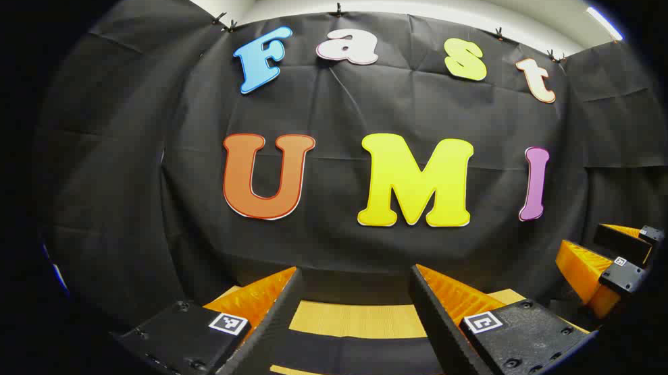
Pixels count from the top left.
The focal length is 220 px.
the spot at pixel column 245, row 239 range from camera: 25.0 in
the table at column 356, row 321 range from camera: 20.1 in
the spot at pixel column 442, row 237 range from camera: 22.5 in
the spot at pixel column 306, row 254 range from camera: 24.3 in
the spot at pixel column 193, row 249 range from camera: 26.0 in
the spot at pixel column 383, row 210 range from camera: 23.1 in
